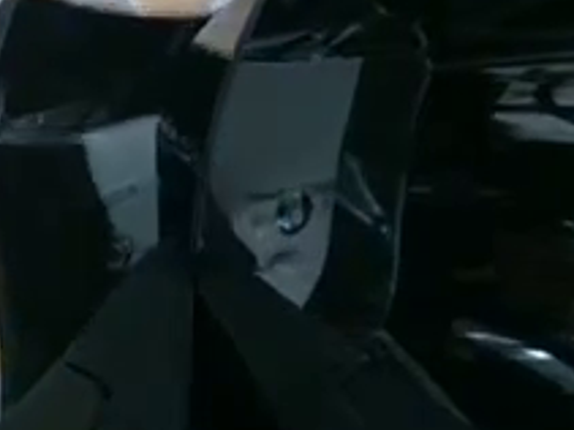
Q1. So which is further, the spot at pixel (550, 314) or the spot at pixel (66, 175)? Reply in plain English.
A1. Of the spot at pixel (550, 314) and the spot at pixel (66, 175), the camera is farther from the spot at pixel (550, 314).

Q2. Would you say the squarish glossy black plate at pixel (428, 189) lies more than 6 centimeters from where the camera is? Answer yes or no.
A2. yes

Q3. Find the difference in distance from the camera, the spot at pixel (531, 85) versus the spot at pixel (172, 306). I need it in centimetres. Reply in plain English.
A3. The range offset of the spot at pixel (531, 85) beyond the spot at pixel (172, 306) is 6.3 centimeters.

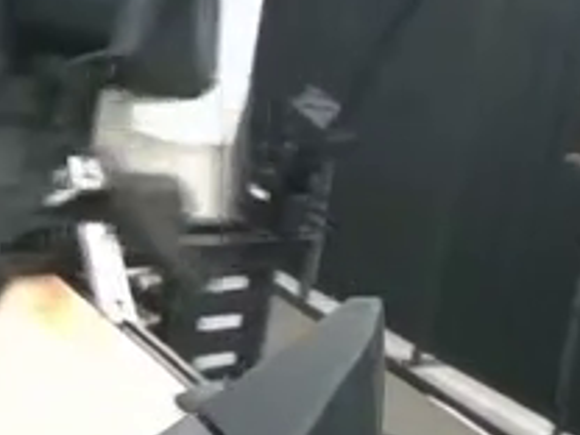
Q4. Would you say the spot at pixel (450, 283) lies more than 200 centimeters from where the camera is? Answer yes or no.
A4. yes

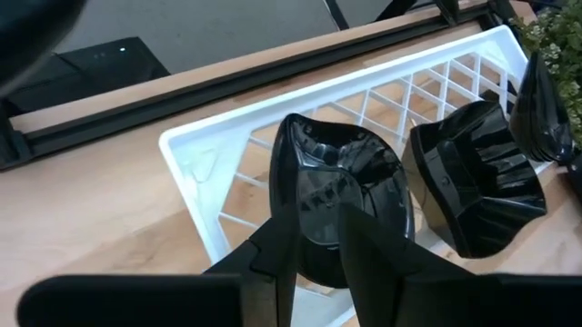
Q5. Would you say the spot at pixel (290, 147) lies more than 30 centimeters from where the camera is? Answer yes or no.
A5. no

